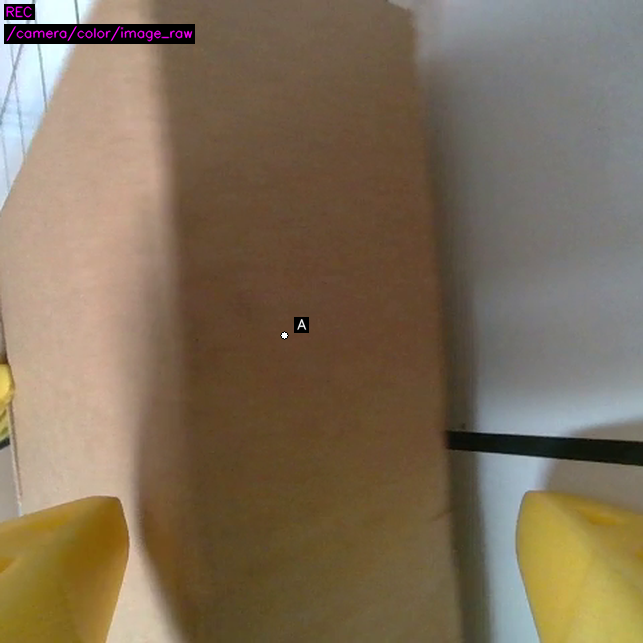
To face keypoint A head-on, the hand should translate 0.2 inches left and 1.3 inches up.
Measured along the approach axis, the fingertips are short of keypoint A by 0.3 inches.
